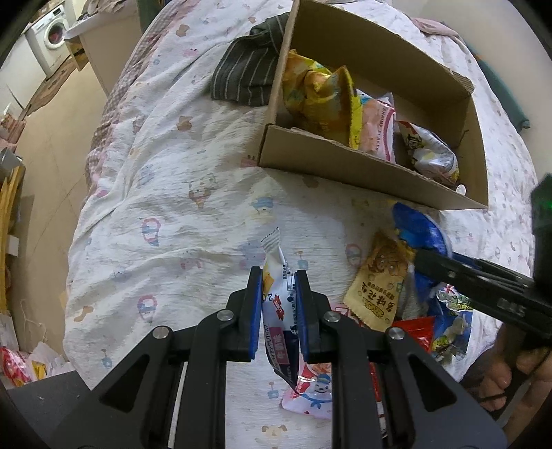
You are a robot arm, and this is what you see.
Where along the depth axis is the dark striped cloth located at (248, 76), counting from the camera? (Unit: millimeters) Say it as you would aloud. two hundred twelve millimetres
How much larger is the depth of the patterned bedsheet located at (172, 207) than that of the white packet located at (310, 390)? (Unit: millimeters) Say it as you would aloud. forty-two millimetres
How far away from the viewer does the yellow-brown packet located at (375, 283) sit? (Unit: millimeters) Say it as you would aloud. one hundred eighty-four millimetres
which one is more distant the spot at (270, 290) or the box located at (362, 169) the box located at (362, 169)
